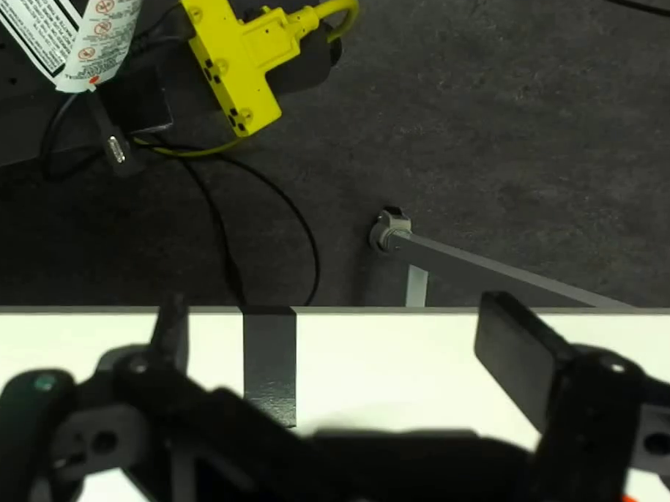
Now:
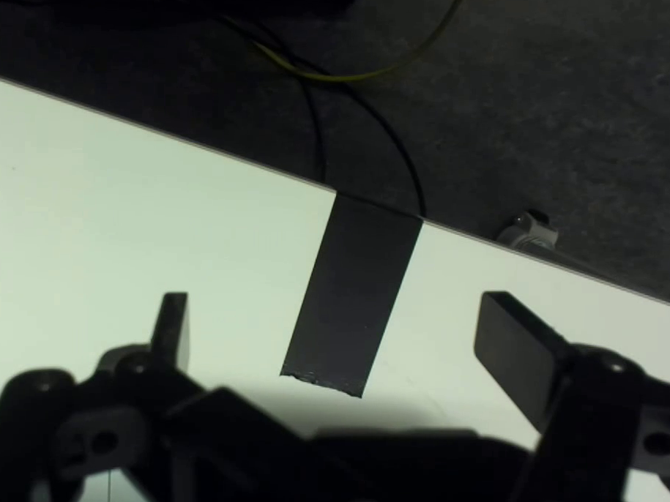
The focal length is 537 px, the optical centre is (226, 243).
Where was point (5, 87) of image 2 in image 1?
[18, 318]
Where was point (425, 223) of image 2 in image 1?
[299, 315]
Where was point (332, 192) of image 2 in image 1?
[240, 315]
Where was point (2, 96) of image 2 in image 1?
[18, 324]
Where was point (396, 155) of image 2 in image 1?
[274, 195]
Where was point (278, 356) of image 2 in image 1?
hidden
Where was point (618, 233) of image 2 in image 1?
[453, 203]
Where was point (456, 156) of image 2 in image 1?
[319, 183]
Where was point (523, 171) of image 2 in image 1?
[372, 179]
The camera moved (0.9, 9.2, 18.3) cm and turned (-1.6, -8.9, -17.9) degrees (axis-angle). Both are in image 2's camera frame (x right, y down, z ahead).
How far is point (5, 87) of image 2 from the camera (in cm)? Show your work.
Same point in image 1: (18, 318)
Lens distortion: small
Without the rotation = (18, 318) rotated by (1.6, 8.9, 17.9) degrees = (98, 248)
Parallax in y = 248 - 87 = 161 px
Pixels from centre = 248 - 243 = 5 px
Depth = (focal length * move down - pixels from centre * move ahead) / parallax = (537 * 9.2 - 5 * 18.3) / 161 = (4940.4 - 91.5) / 161 = 4848.9 / 161 = 30.1 cm
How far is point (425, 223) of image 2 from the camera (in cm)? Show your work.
Same point in image 1: (299, 315)
Lens distortion: small
Without the rotation = (299, 315) rotated by (1.6, 8.9, 17.9) degrees = (360, 335)
Parallax in y = 335 - 223 = 112 px
Pixels from centre = 335 - 243 = 92 px
Depth = (focal length * move down - pixels from centre * move ahead) / parallax = (537 * 9.2 - 92 * 18.3) / 112 = (4940.4 - 1683.6) / 112 = 3256.8 / 112 = 29.1 cm
